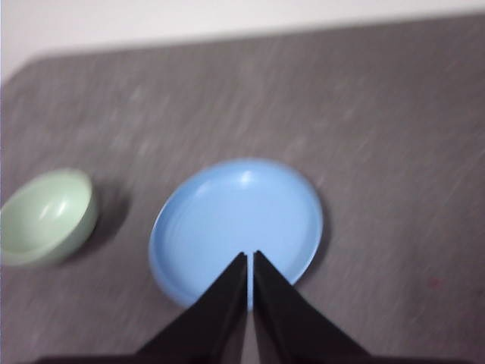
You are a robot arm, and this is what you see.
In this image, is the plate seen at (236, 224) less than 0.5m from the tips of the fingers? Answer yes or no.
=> yes
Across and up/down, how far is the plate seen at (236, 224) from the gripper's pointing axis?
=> left by 0.016m / down by 0.132m
